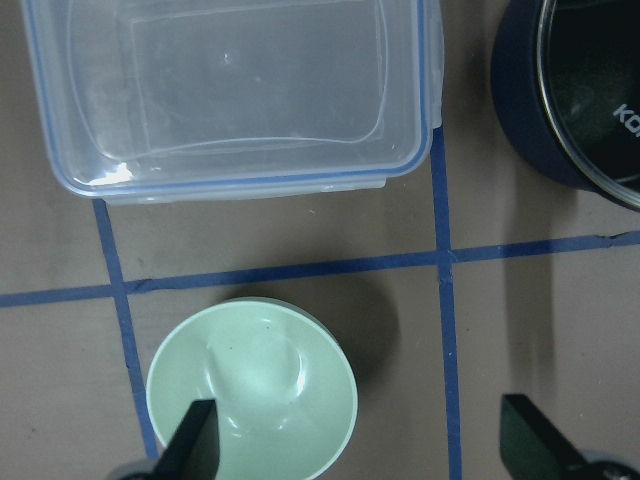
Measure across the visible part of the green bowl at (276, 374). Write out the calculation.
True size ≈ 13.2 cm
Edges: (147, 389), (355, 389)
Size in pixels = 355 - 147 = 208 px
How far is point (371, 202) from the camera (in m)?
0.321
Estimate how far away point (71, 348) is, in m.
0.352
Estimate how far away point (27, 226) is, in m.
0.334
